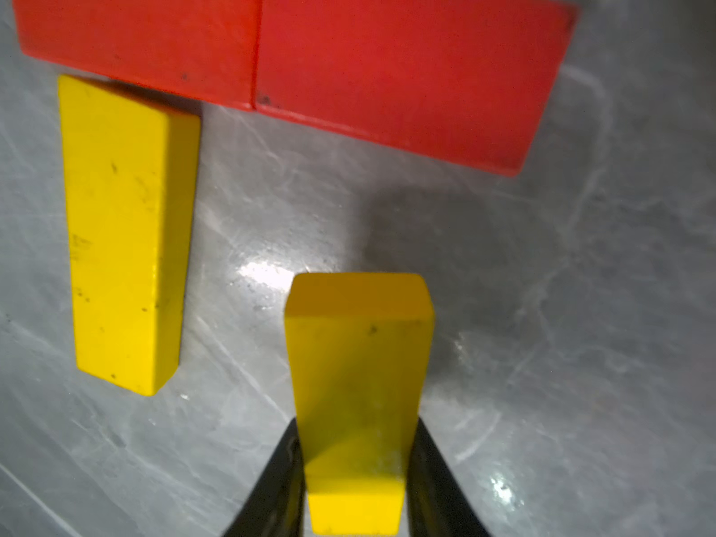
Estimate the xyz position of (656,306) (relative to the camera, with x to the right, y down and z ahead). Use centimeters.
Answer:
(8.4, 1.0, 9.0)

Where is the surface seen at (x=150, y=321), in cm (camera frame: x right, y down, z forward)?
(-6.7, 1.6, 9.4)

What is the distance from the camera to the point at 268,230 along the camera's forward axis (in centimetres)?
9.3

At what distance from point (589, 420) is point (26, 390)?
0.233 metres

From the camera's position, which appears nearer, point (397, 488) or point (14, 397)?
point (397, 488)

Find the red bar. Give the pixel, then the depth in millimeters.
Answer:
(406, 78), 63 millimeters

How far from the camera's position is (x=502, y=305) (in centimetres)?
9.4

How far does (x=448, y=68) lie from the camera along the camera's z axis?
6.2 cm

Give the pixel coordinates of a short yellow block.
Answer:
[357, 371]

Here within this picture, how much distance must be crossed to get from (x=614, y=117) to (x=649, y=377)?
2.92 inches

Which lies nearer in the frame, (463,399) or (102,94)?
(102,94)

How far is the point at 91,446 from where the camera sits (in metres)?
0.141

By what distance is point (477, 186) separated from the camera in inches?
3.24

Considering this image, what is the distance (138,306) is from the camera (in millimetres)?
93

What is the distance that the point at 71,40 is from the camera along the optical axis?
0.065 metres

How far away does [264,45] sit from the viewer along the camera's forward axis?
6.3 centimetres

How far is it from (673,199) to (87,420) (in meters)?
0.228

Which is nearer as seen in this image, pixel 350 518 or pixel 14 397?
pixel 350 518

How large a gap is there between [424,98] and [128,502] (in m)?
0.219
